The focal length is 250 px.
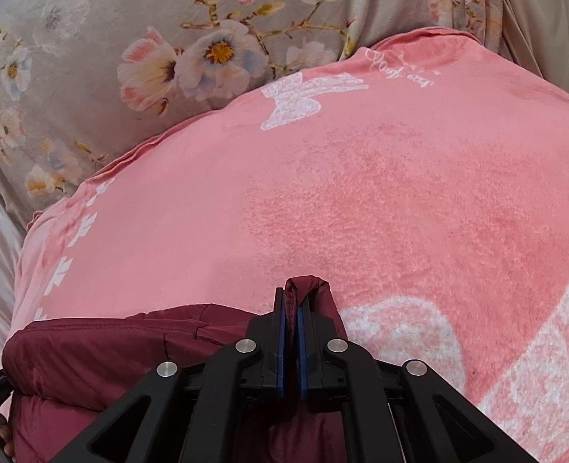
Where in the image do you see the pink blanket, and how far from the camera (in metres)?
(393, 188), 0.189 metres

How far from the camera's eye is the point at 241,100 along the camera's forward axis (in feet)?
1.849

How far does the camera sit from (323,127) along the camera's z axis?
12.47 inches

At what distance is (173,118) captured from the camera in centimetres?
57.6

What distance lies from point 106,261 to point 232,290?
10.83 inches

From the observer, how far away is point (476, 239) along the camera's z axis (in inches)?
5.02

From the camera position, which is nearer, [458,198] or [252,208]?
[458,198]

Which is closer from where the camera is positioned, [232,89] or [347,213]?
[347,213]

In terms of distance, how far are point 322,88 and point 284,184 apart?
305 mm

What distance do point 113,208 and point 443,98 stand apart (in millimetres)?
653

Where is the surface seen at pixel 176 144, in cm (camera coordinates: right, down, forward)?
(-24.1, -19.3, 50.5)

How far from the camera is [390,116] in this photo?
0.278 metres

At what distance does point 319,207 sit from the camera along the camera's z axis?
8.21 inches

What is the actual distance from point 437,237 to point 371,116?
0.705 feet

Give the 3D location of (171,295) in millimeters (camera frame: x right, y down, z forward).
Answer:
(-102, 58, 208)

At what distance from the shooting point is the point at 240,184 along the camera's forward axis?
0.960ft

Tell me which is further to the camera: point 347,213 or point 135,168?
point 135,168

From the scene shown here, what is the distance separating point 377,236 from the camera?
0.164m
